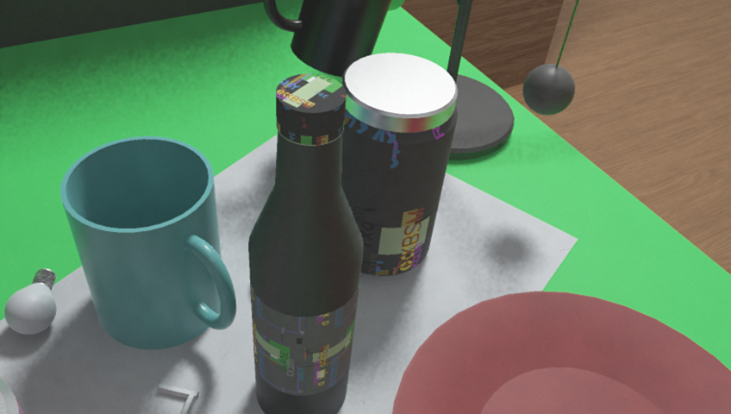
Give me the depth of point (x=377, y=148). about 42.6 centimetres
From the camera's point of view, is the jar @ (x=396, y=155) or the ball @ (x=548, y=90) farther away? the ball
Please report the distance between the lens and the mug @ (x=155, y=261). about 39.3 centimetres
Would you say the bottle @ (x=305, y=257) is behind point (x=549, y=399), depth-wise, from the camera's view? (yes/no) no
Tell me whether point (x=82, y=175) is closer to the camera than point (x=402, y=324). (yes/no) yes
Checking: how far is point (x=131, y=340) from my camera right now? about 44.3 centimetres
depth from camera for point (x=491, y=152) about 63.8 centimetres
